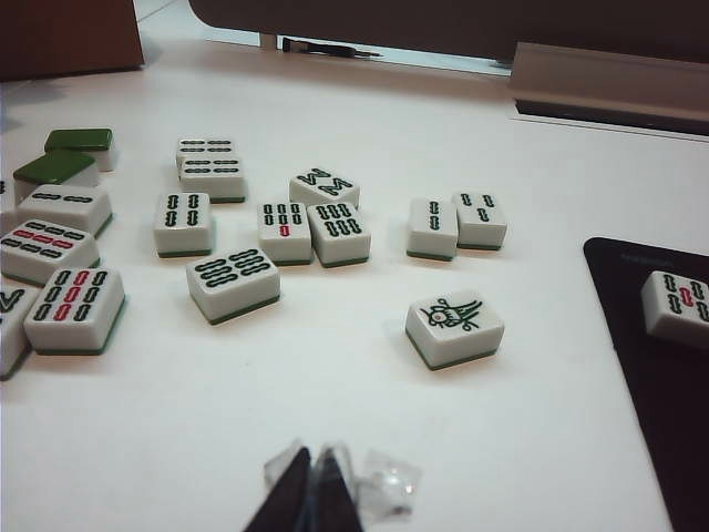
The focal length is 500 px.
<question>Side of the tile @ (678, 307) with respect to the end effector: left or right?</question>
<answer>Pretty sure it's right.</answer>
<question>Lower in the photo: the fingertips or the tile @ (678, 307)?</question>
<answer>In the photo, the fingertips appear lower than the tile @ (678, 307).</answer>
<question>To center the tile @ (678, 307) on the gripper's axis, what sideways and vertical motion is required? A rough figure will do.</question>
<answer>The gripper should go 19 centimeters right and 8 centimeters down.</answer>
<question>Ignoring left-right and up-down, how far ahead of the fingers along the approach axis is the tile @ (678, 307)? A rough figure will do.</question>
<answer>18 centimeters more.</answer>
